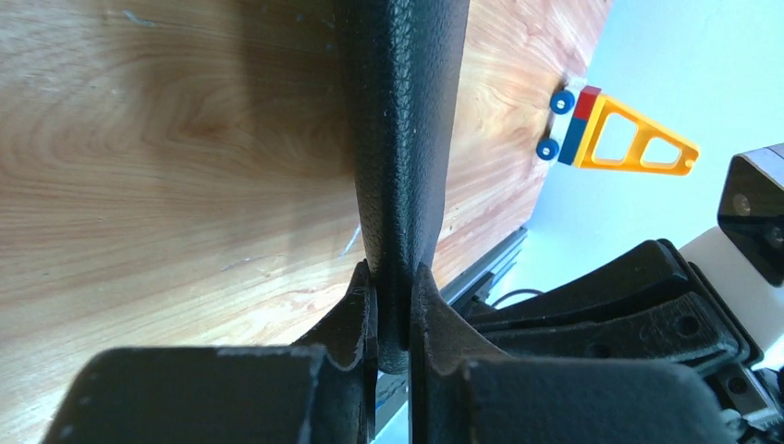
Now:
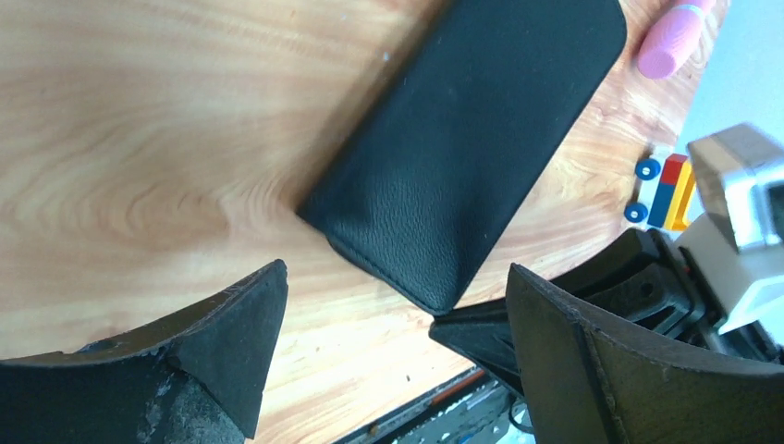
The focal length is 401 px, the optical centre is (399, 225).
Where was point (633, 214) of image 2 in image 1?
[545, 150]
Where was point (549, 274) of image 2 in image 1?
[463, 223]
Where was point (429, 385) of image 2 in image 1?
hidden
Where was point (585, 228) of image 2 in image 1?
[502, 167]
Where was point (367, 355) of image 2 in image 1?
hidden
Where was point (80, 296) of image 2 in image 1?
out of view
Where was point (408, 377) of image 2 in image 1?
hidden
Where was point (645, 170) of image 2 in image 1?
[560, 103]
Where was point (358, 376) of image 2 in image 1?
hidden
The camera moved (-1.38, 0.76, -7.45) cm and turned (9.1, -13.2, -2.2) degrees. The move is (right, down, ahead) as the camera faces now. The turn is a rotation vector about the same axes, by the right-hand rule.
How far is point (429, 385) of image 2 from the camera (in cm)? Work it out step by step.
Same point in image 1: hidden, so can't triangulate
Depth ~ 32.6 cm
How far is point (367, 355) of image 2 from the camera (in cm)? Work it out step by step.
Same point in image 1: hidden, so can't triangulate
Depth ~ 25.4 cm
